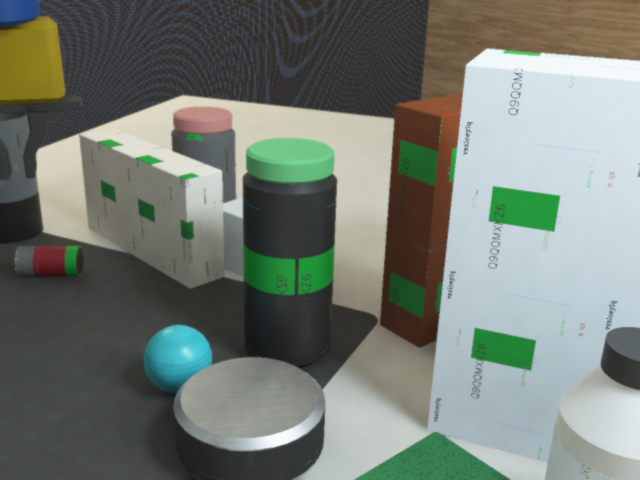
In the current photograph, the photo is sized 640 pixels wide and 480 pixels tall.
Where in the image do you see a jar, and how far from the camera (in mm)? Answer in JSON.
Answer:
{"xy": [288, 249], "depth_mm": 455}

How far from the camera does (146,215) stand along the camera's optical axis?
623 millimetres

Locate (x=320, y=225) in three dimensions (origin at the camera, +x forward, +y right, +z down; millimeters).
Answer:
(457, 0, -9)

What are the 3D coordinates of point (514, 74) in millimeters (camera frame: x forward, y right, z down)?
(347, 93, -79)

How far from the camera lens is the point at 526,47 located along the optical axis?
12.935ft

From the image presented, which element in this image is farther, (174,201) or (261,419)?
(174,201)

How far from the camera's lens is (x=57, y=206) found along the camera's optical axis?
770 mm

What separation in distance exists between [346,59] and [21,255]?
3.804 m

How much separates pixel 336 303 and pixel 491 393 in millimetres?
196

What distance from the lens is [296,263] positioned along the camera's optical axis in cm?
45.9

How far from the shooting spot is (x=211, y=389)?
1.352 feet

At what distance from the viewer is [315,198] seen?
447 mm

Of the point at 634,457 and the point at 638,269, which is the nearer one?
the point at 634,457

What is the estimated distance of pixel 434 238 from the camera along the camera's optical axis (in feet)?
1.627

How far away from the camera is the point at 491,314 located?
39.6cm

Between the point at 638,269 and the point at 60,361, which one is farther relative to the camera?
the point at 60,361

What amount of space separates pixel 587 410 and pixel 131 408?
0.896 feet

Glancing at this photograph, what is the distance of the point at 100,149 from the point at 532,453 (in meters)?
0.446

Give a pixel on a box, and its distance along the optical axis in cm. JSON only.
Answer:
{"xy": [155, 205], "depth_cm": 60.7}
